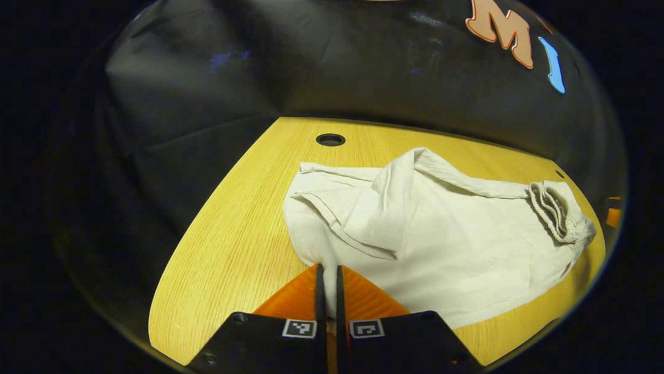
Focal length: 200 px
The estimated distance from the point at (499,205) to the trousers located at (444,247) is 149 mm.
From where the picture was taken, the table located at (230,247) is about 153 mm away.
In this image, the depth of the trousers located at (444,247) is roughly 146 mm.
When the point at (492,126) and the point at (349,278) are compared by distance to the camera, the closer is the point at (349,278).
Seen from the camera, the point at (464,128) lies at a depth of 425 mm.
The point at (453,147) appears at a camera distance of 384 mm.
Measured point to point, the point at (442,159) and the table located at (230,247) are 274 mm apart.
